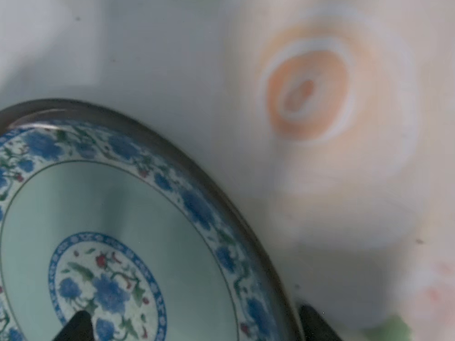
from the fingertips, is the blue-patterned plate seen at x=79, y=218 under 12 cm away
Yep

